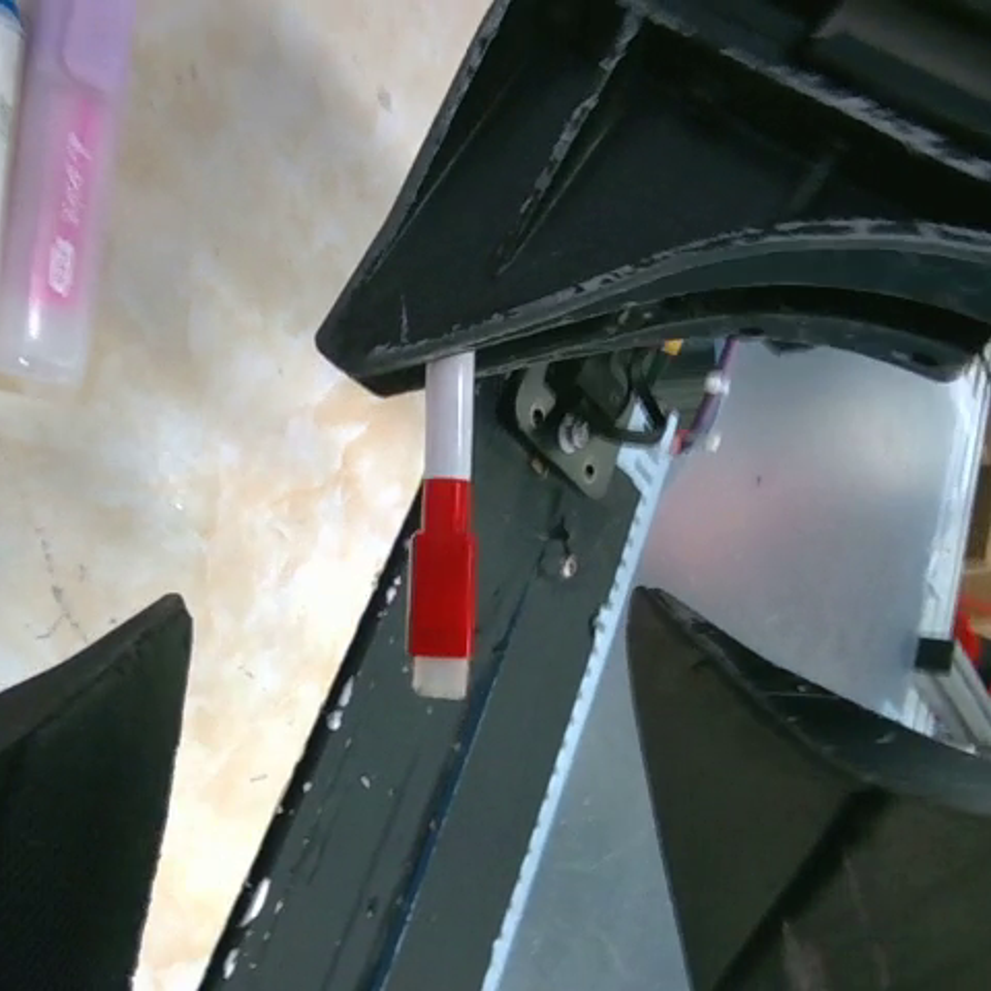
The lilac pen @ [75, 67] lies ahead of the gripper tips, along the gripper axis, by 5.3 in.
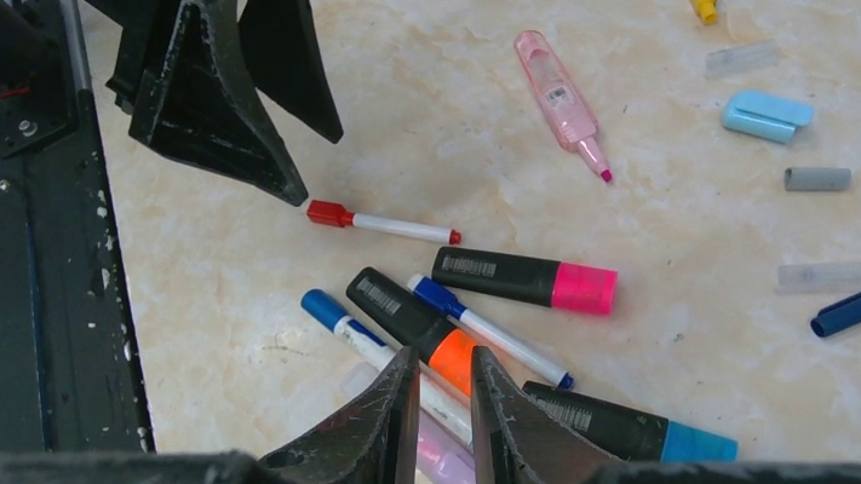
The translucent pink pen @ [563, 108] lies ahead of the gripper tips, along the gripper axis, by 8.8 in.
